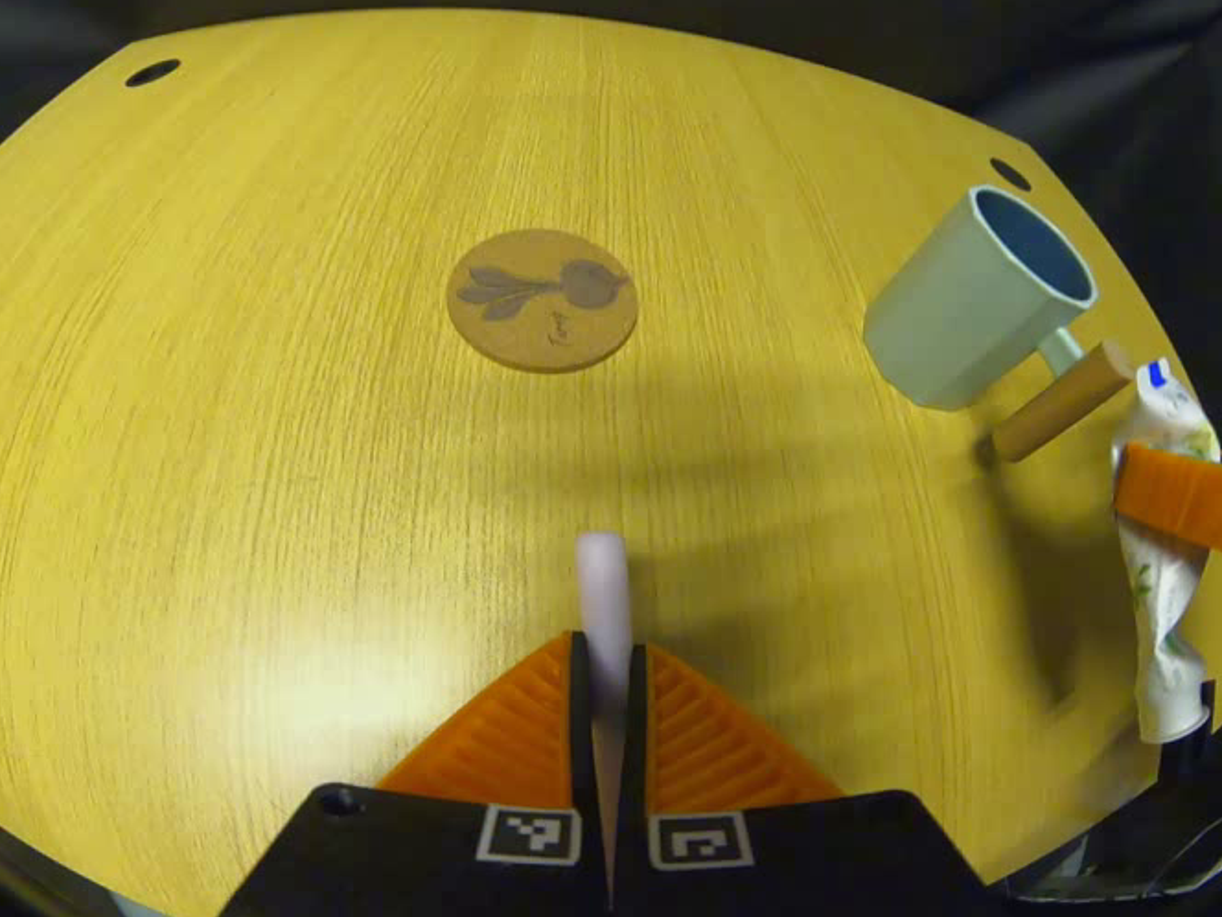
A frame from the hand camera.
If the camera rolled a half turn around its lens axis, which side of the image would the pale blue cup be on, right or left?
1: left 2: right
1
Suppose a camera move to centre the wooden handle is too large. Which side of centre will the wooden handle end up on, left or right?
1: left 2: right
1
